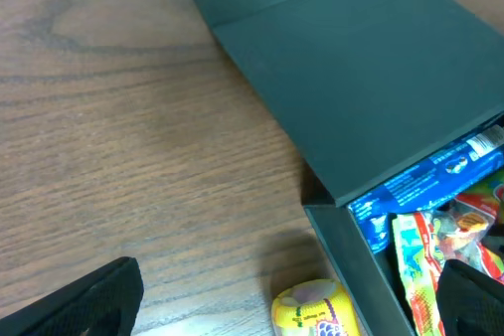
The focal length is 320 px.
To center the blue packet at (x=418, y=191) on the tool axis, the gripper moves 9.8 centimetres right and 5.3 centimetres down.
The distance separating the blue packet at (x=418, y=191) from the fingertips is 17.5 centimetres.
